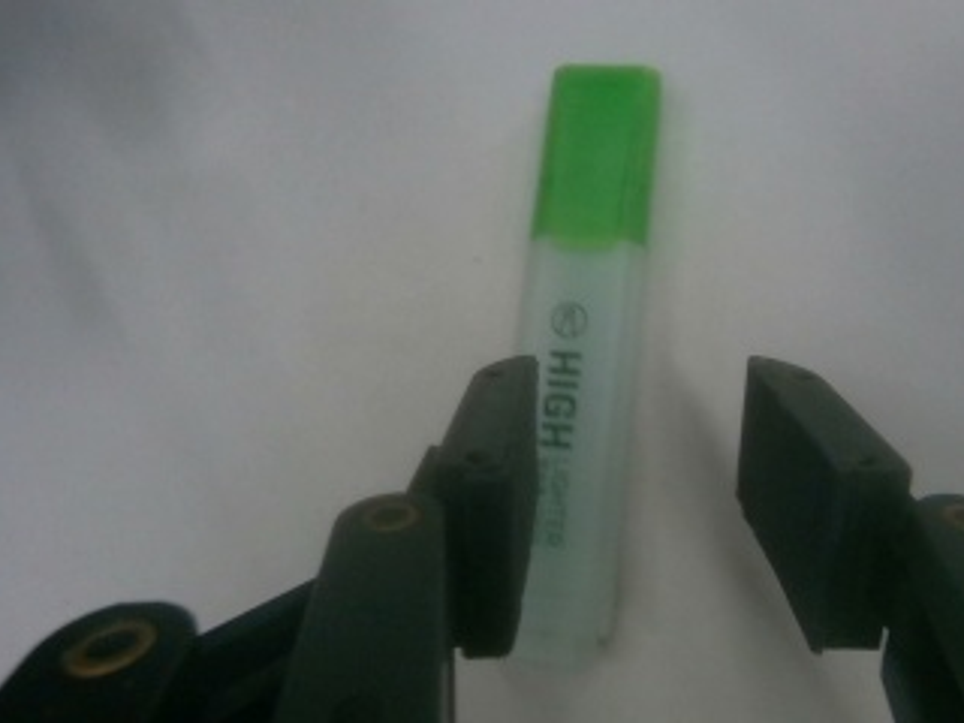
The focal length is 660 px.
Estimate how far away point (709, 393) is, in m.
0.14
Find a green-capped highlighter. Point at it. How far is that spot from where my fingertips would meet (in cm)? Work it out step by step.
Where the fingertips would meet: pixel (632, 399), depth: about 11.2 cm
Green-capped highlighter: pixel (579, 335), depth: about 13.3 cm
Forward = object depth - fingertip depth = 13.3 - 11.2 = 2.1 cm
Right of the fingertips: about -0.9 cm
Down from the fingertips: about -1.2 cm
Distance = sqrt(forward^2 + right^2 + down^2) = sqrt(2.1^2 + (-0.9)^2 + (-1.2)^2) = 2.6 cm
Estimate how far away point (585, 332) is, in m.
0.13
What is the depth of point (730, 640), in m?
0.13
